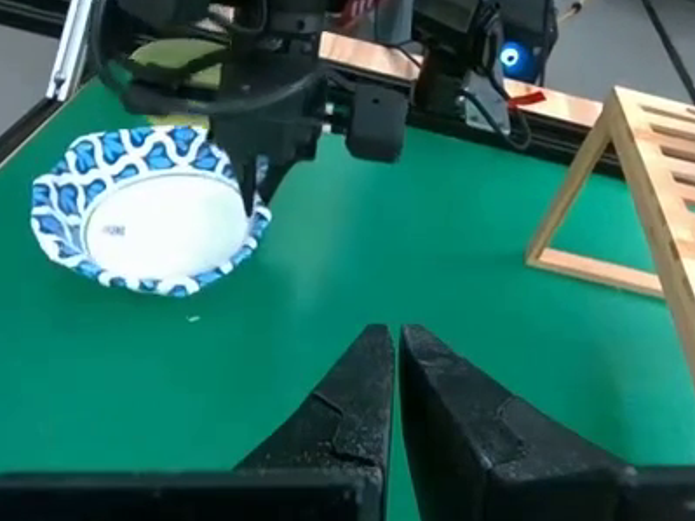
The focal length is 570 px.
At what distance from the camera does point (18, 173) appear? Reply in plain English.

Point (18, 173) has a depth from the camera of 47.5 cm.

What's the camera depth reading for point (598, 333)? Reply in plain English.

The camera sees point (598, 333) at a depth of 46.4 cm.

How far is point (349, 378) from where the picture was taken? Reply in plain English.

The depth of point (349, 378) is 8.1 cm.

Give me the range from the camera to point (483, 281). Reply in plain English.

From the viewpoint of this photo, point (483, 281) is 48.3 cm away.

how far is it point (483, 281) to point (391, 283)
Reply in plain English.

A straight line from point (483, 281) to point (391, 283) would be 8.3 cm long.

